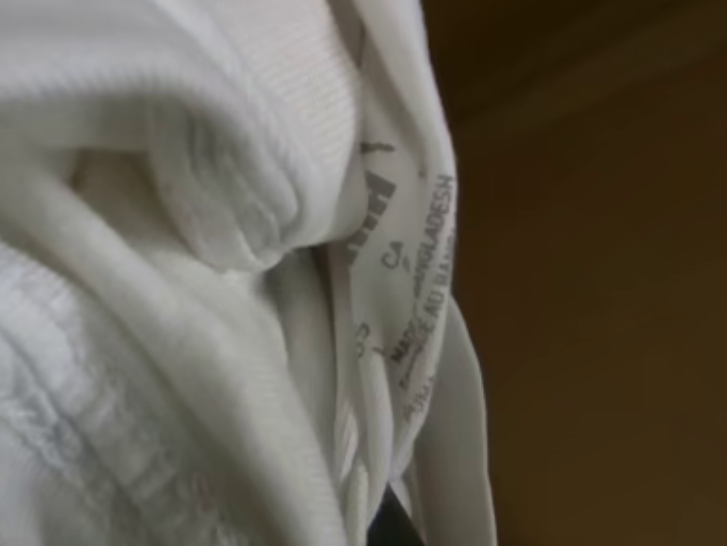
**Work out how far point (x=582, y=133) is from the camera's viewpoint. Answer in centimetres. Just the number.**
44.6

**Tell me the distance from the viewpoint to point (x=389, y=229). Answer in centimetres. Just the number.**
10.9

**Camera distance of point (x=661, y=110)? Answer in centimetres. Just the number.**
41.8

